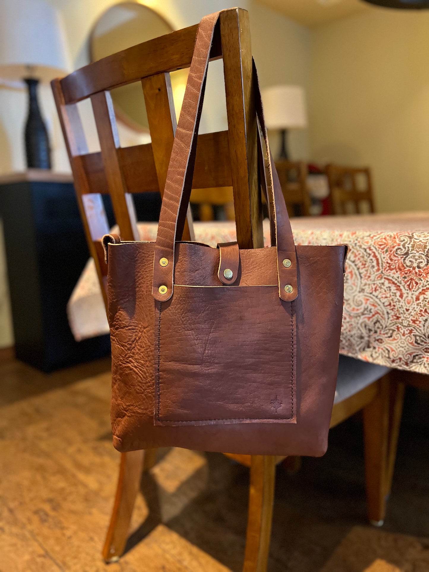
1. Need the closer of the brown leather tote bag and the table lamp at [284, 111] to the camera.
The brown leather tote bag.
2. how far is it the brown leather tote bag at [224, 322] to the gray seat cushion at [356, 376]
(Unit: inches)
About 16.6 inches.
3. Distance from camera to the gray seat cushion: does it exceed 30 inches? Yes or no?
Yes.
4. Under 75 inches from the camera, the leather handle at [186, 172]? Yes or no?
Yes.
